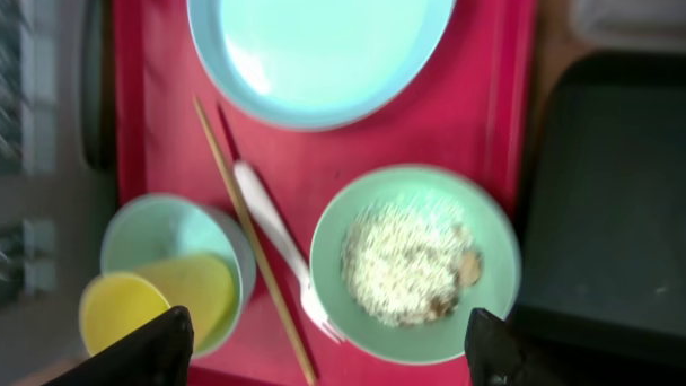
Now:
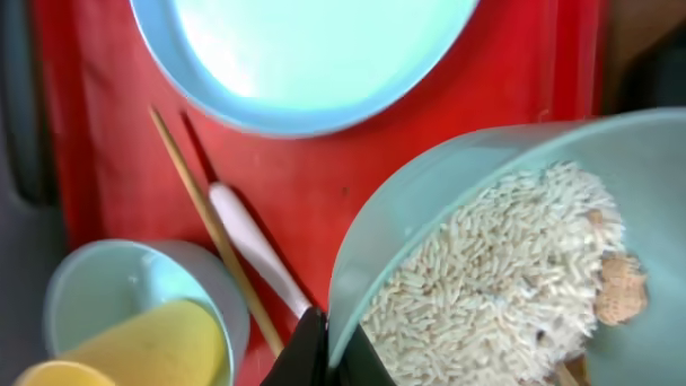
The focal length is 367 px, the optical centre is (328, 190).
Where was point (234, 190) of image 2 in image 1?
[253, 168]
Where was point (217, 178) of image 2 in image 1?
[240, 158]
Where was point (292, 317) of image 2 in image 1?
[290, 273]
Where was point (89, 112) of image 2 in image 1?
[144, 99]
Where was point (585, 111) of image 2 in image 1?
[516, 126]
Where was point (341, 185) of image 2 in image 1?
[335, 170]
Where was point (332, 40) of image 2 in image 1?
[337, 59]
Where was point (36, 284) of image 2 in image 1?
[90, 232]
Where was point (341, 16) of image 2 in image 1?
[345, 42]
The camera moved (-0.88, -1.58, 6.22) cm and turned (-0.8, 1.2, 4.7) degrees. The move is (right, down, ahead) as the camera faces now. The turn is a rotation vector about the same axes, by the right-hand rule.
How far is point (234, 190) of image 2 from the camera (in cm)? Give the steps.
Match in image 1: (253, 168)
Lens distortion: small
With the camera's turn undone = (253, 168) rotated by (0.8, -1.2, -4.7) degrees = (243, 169)
Shift in y = 169 - 190 = -21 px
Pixels from centre = 169 - 190 = -21 px
Depth = (focal length × move down - pixels from centre × move ahead) / shift = (367 × (-1.58) - (-21) × 6.22) / (-21) = (-579.86 - (-130.62)) / (-21) = -449.24 / (-21) = 21.4 cm
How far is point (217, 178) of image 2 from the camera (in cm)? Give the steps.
Match in image 1: (240, 158)
Lens distortion: small
With the camera's turn undone = (240, 158) rotated by (0.8, -1.2, -4.7) degrees = (229, 160)
Shift in y = 160 - 178 = -18 px
Pixels from centre = 160 - 190 = -30 px
Depth = (focal length × move down - pixels from centre × move ahead) / shift = (367 × (-1.58) - (-30) × 6.22) / (-18) = (-579.86 - (-186.6)) / (-18) = -393.26 / (-18) = 21.8 cm
